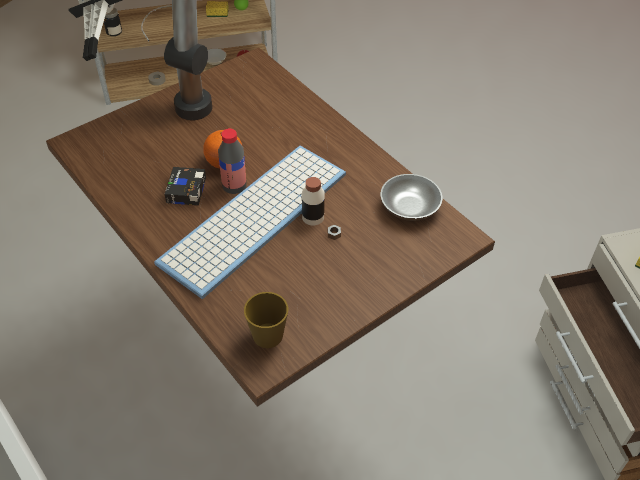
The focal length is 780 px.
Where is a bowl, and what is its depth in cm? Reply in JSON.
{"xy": [411, 197], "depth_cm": 163.9}
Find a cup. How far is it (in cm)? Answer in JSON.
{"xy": [266, 315], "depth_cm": 141.2}
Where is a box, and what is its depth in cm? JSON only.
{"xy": [185, 186], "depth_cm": 162.0}
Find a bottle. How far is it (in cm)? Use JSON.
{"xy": [232, 163], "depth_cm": 158.1}
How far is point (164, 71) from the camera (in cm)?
336.9
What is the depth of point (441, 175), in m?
2.984
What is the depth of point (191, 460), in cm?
221.8
